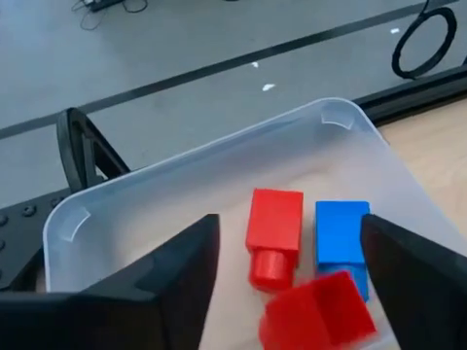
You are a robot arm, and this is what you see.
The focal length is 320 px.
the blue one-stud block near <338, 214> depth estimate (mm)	182
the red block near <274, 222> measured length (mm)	58
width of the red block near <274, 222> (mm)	30
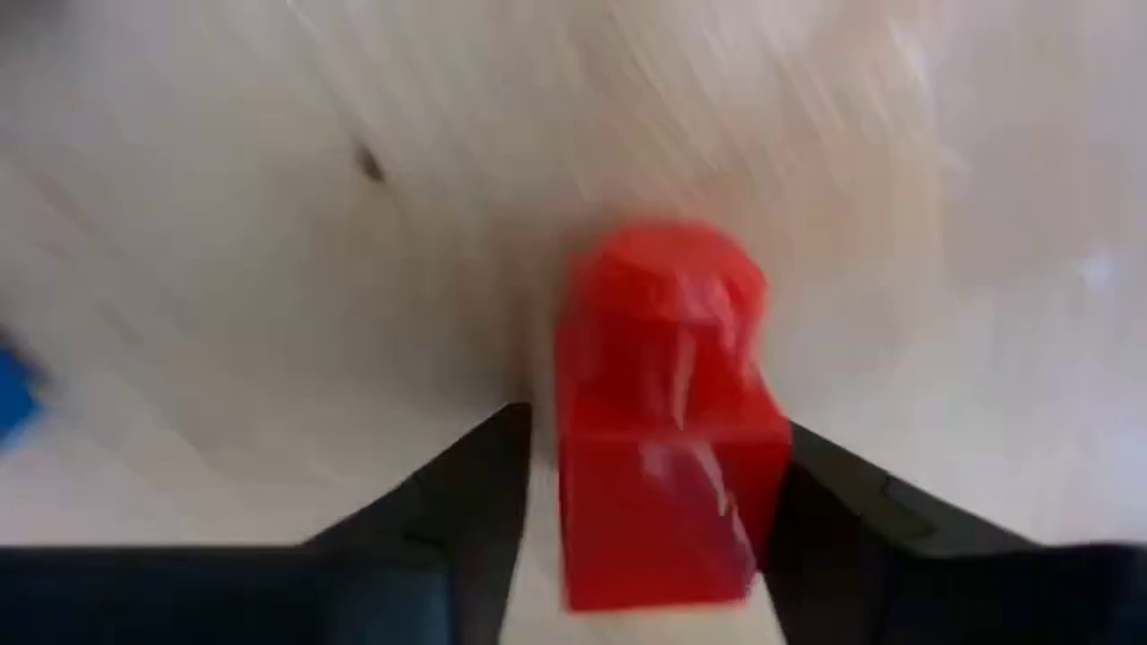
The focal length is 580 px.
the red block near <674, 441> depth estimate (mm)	74
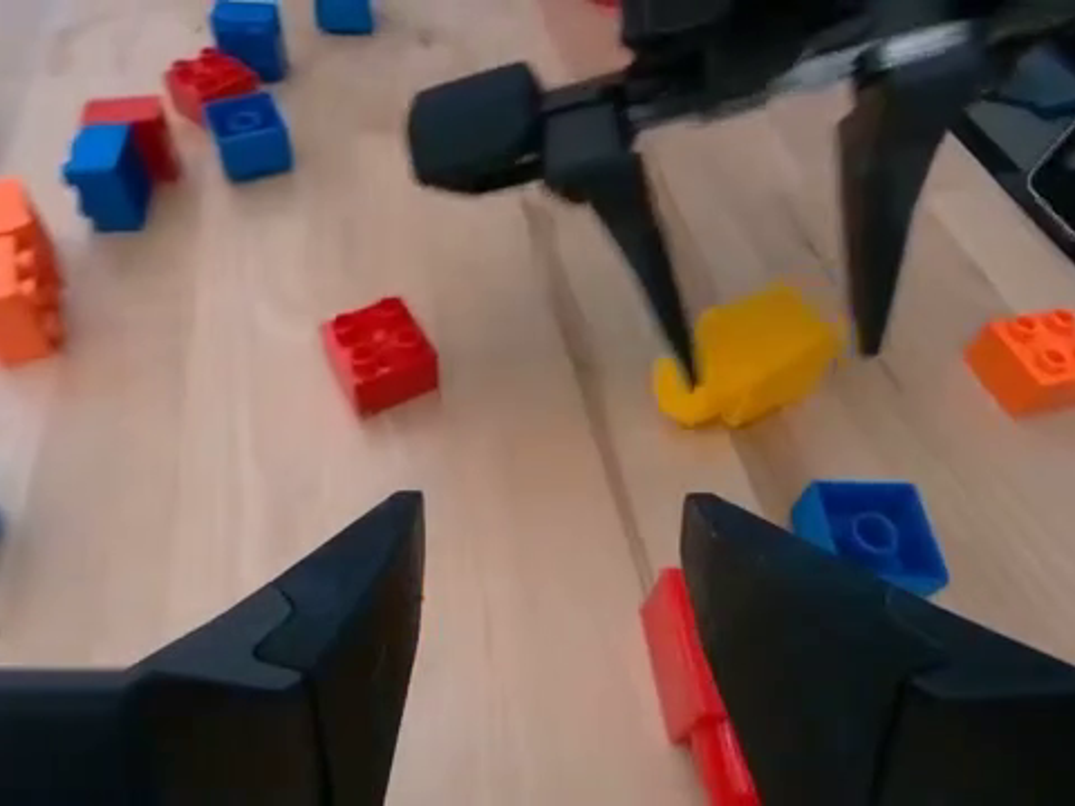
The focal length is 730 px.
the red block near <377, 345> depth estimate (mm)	248
